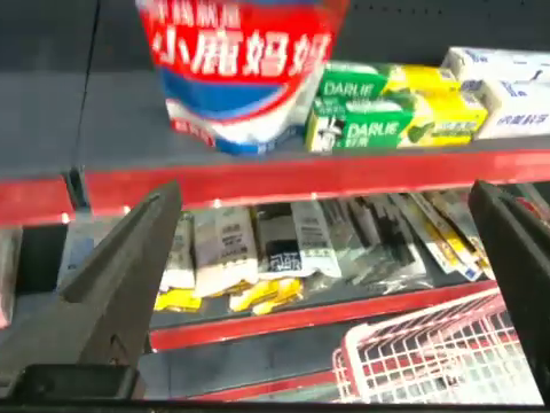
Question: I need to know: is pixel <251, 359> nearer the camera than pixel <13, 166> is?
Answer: No

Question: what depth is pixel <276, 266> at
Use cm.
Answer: Approx. 66.2cm

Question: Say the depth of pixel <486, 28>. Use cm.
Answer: Approx. 61.0cm

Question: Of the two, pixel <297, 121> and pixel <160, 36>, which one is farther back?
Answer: Pixel <297, 121>

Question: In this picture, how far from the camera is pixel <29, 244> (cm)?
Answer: Approx. 71.5cm

